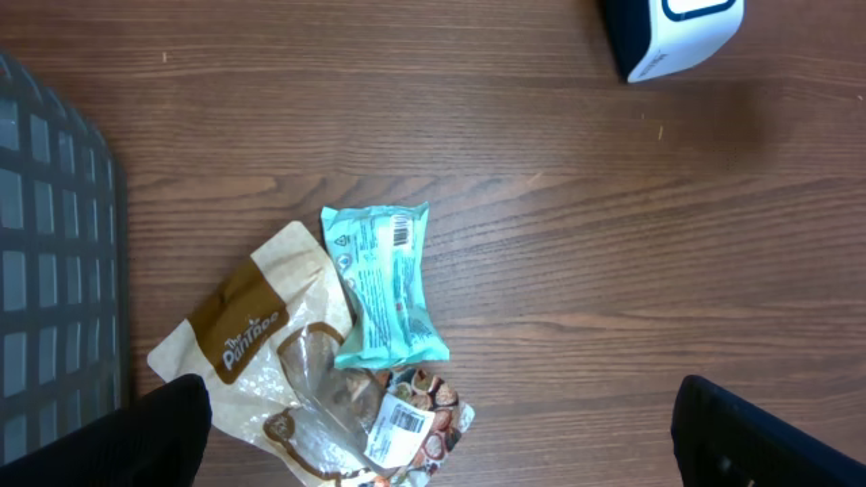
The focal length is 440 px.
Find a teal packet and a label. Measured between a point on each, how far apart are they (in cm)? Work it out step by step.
Teal packet: at (374, 236), depth ≈ 33.5 cm
Label: at (401, 428), depth ≈ 30.6 cm
Difference in the image plane ≈ 13.6 cm
Depth difference = 33.5 - 30.6 = 2.9 cm
Straight-line distance = sqrt(difference in the image plane^2 + depth difference^2) = sqrt(13.6^2 + 2.9^2) = 13.9 cm
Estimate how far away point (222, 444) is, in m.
0.330
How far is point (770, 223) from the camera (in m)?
0.420
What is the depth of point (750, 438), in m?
0.070
